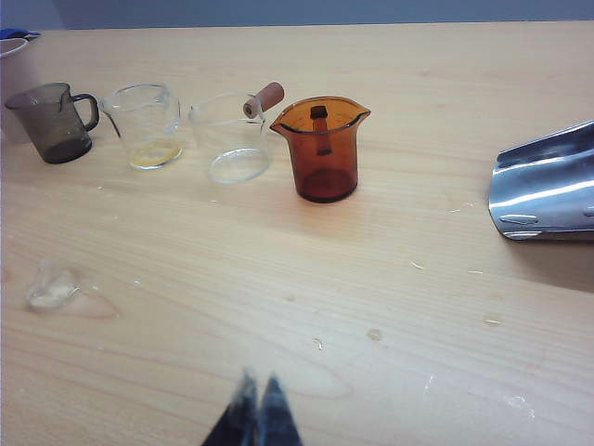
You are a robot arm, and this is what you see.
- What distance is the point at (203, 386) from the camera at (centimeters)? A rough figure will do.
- 22 cm
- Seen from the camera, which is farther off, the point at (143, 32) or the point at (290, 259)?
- the point at (143, 32)
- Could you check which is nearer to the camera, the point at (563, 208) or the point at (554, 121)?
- the point at (563, 208)
